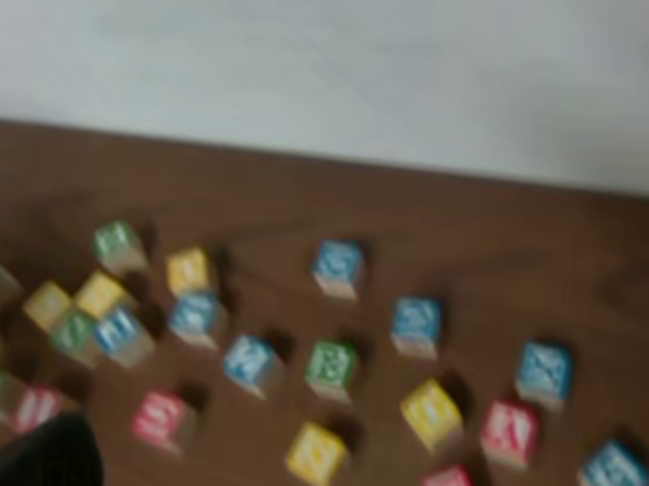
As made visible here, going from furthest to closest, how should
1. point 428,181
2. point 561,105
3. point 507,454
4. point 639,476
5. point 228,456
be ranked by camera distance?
point 428,181 > point 228,456 > point 561,105 > point 507,454 > point 639,476

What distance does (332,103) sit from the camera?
1.786 ft

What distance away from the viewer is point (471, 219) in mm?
541

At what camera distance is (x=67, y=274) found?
61.8 cm

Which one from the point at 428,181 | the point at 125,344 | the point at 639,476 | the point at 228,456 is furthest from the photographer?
the point at 428,181

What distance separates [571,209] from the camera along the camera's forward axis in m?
0.522

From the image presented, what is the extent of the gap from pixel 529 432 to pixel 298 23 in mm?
328

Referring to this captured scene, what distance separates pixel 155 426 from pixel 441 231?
26.3 cm

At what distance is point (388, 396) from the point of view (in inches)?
19.09

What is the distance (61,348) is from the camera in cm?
54.5

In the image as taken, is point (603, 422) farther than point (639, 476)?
Yes

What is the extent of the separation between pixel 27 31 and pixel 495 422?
1.667ft

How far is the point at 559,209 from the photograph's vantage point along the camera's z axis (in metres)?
0.525

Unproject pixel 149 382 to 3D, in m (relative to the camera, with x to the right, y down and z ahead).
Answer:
(-0.135, 0.109, 0.542)

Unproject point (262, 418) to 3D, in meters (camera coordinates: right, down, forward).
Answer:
(-0.044, 0.131, 0.503)

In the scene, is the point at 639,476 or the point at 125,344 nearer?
the point at 639,476

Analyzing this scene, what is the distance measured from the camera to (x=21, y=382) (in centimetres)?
56.3

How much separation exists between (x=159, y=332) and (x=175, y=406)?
8.8 centimetres

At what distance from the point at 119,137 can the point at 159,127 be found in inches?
2.10

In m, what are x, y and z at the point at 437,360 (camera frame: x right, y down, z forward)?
(0.086, 0.088, 0.489)

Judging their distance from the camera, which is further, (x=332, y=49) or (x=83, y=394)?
(x=83, y=394)

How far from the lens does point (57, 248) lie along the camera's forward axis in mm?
636

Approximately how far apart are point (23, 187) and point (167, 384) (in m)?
0.285
